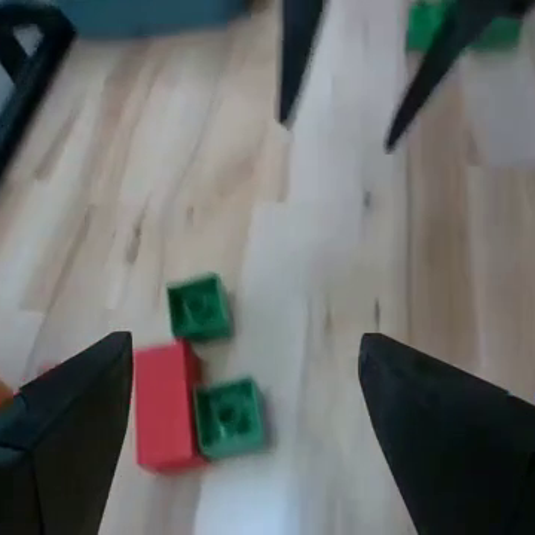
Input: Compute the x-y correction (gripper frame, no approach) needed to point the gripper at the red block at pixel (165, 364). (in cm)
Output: 3.3 centimeters left, 7.7 centimeters down
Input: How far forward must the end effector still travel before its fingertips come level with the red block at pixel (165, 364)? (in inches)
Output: 4.9 inches
